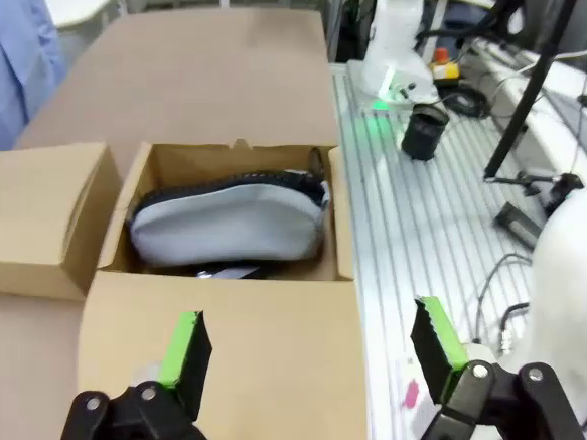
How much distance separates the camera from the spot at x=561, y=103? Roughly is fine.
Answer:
Estimated at 77cm.
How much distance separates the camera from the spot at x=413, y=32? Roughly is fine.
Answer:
Estimated at 75cm.
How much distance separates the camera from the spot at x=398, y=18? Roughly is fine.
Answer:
Estimated at 72cm.
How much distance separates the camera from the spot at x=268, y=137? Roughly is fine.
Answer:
Estimated at 56cm.
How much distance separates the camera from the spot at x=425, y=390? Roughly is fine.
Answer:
Estimated at 45cm.
